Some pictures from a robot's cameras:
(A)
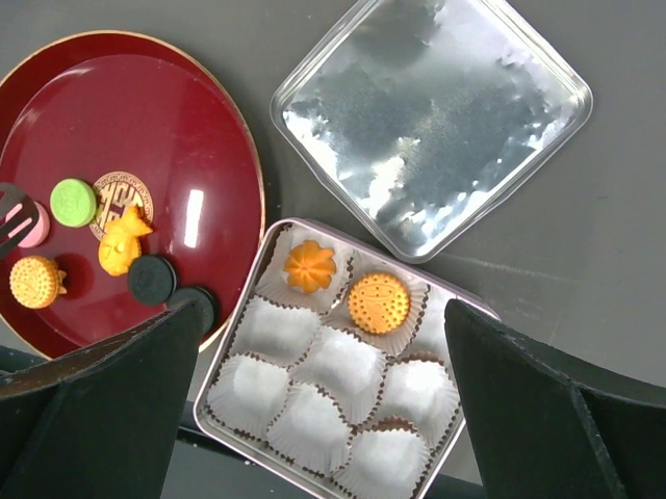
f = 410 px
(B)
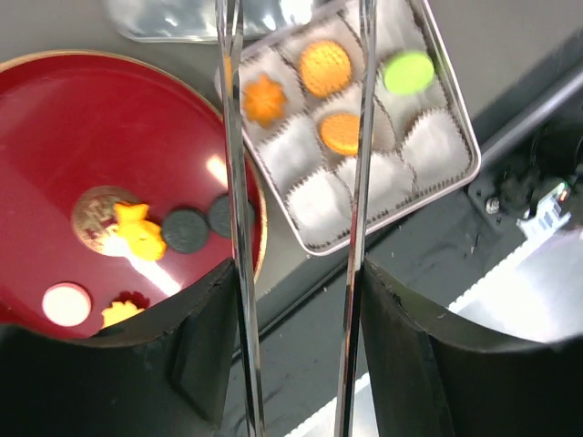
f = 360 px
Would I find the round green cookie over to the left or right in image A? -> left
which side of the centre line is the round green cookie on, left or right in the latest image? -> right
